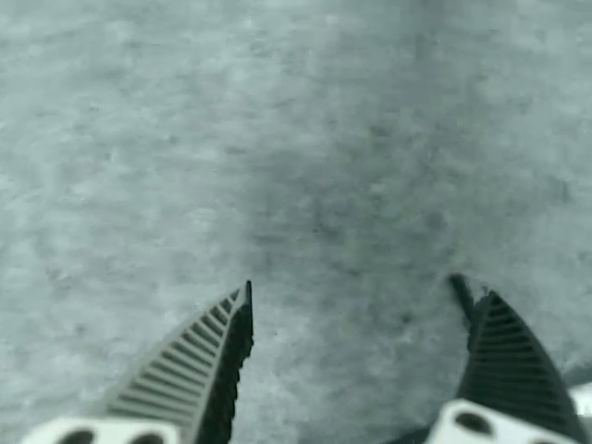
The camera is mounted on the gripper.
Operator: Which object lies further away from the lens, the spot at (356, 212) or the spot at (208, 416)?
Robot: As for the spot at (356, 212) and the spot at (208, 416), the farther away is the spot at (356, 212).
Operator: So how far away from us is the spot at (585, 57) in this picture? Report lengths in metres.
Robot: The range from the camera to the spot at (585, 57) is 0.149 metres.
Operator: Let me know the depth of the spot at (475, 250). Report lengths in metres.
Robot: The distance between the lens and the spot at (475, 250) is 0.150 metres.
Operator: Find the distance between the spot at (491, 388) and the camera. Report lengths in metres.
Robot: The camera is separated from the spot at (491, 388) by 0.084 metres.
Operator: How far is the spot at (339, 259) from me, looking through this camera? Report lengths in metres.
Robot: The depth at the spot at (339, 259) is 0.148 metres.
